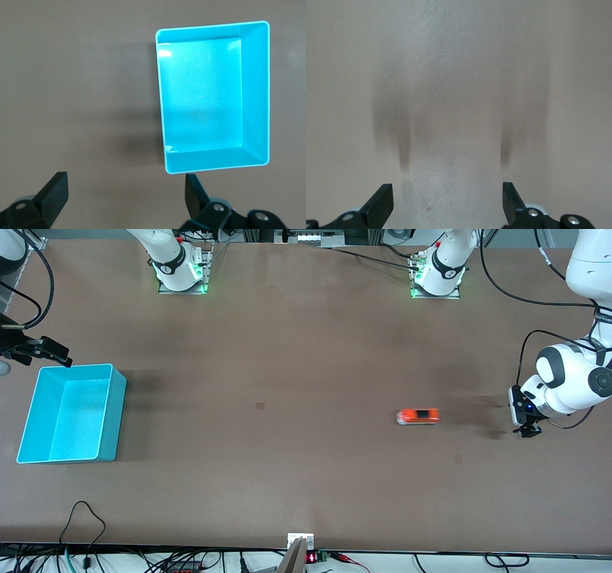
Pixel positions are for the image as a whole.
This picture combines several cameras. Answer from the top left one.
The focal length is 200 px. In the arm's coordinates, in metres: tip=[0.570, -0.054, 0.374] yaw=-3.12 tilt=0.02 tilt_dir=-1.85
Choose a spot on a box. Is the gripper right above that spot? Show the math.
Box: pixel (215, 162)
Where the gripper would land: (135, 114)
Gap right in the image ~ 0.195 m
Gap up in the image ~ -0.113 m
Image right, in the arm's axes = (cos(yaw), sin(yaw)) = (cos(-3.12), sin(-3.12)) = (-1.000, -0.022)
Image up, in the arm's axes = (-sin(yaw), cos(yaw)) = (0.022, -1.000)
Move = gap right * image right + gap up * image up = 0.195 * (-1.000, -0.022) + (-0.113) * (0.022, -1.000) = (-0.197, 0.109) m
New position = tip + move = (0.570, -0.054) + (-0.197, 0.109) = (0.373, 0.055) m
Distance to move = sqrt((-0.197)**2 + 0.109**2) = 0.225 m
Lined up (within 0.02 m)? 0.225 >= 0.02, so no
